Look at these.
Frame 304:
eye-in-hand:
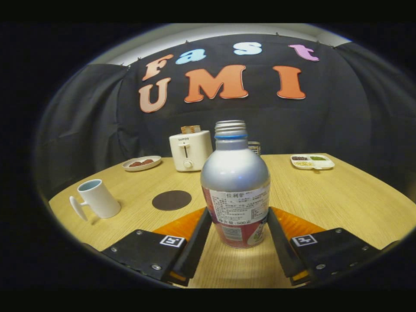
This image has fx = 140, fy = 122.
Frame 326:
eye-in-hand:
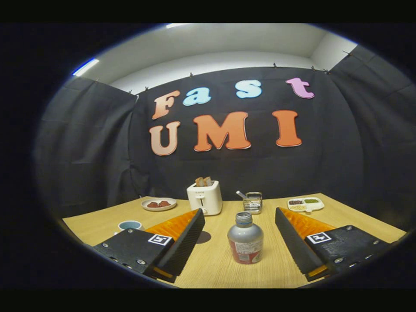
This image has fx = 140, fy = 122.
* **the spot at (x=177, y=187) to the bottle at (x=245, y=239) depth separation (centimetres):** 88.6
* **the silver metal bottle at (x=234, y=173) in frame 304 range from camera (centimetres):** 10.5
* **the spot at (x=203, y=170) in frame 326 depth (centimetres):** 103.7
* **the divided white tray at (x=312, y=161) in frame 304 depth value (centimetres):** 45.2
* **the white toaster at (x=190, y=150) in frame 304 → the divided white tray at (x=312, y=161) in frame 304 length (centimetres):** 48.7
